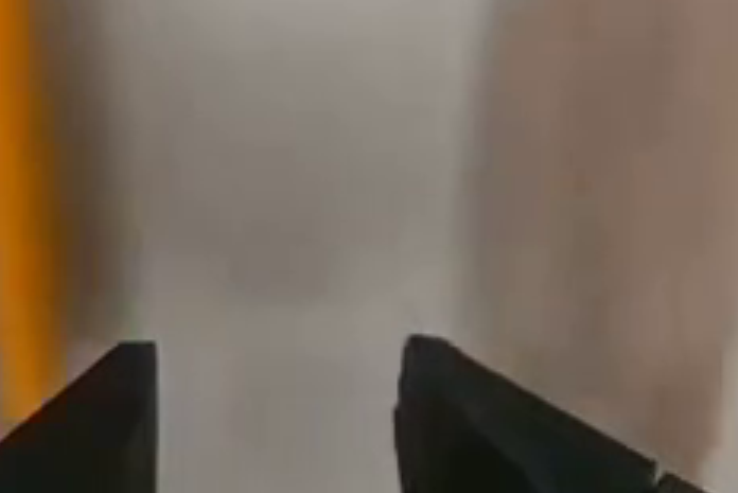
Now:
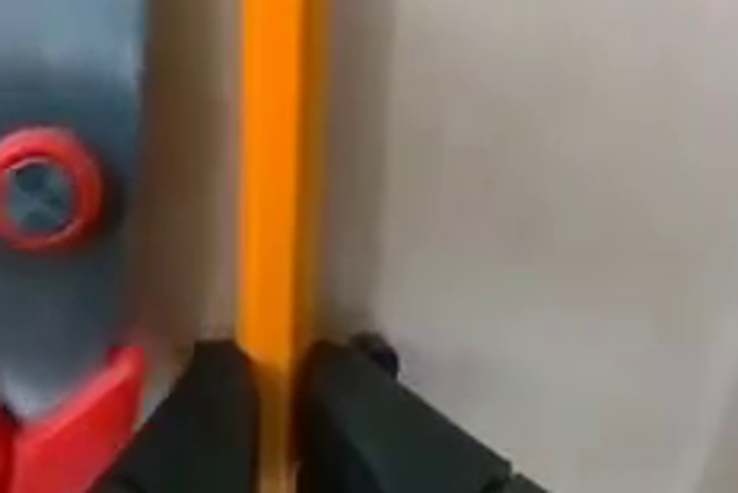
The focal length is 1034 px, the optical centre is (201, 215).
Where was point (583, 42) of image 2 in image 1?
[283, 50]
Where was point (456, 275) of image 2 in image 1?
[211, 248]
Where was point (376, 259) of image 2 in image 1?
[143, 241]
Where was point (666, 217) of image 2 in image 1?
[374, 186]
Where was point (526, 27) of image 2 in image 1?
[235, 41]
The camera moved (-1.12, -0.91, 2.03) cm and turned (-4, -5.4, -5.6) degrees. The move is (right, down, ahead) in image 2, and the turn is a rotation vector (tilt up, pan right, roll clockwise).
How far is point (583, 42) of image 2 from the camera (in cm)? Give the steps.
Match in image 1: (283, 50)
Lens distortion: small
Corrected for the turn = (283, 50) rotated by (4, 5.4, 5.6) degrees = (404, -14)
Disparity in x = 404 - 583 = -179 px
Pixels from centre = 404 - 201 = 203 px
Depth = (focal length * move right - pixels from centre * move ahead) / disparity = (1034 * (-1.12) - 203 * 2.03) / (-179) = (-1158.08 - 412.09) / (-179) = -1570.17 / (-179) = 8.8 cm
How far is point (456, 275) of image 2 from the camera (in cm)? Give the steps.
Match in image 1: (211, 248)
Lens distortion: small
Corrected for the turn = (211, 248) rotated by (4, 5.4, 5.6) degrees = (309, 181)
Disparity in x = 309 - 456 = -147 px
Pixels from centre = 309 - 201 = 108 px
Depth = (focal length * move right - pixels from centre * move ahead) / disparity = (1034 * (-1.12) - 108 * 2.03) / (-147) = (-1158.08 - 219.24) / (-147) = -1377.32 / (-147) = 9.4 cm
